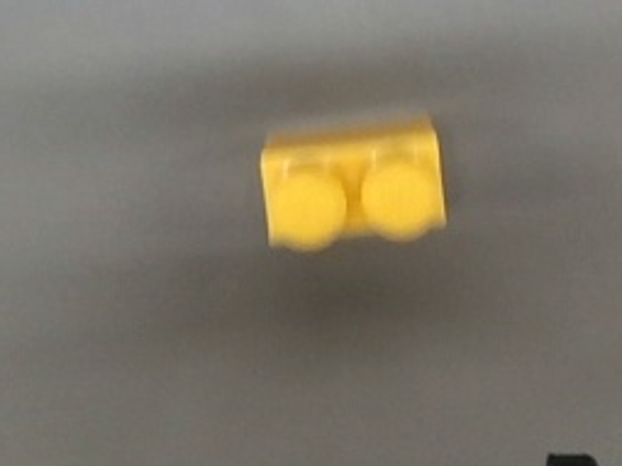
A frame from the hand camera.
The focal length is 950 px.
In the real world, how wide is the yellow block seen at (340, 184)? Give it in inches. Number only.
1.5
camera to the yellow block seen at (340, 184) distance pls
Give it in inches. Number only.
12.8
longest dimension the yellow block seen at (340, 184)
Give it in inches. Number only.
2.4
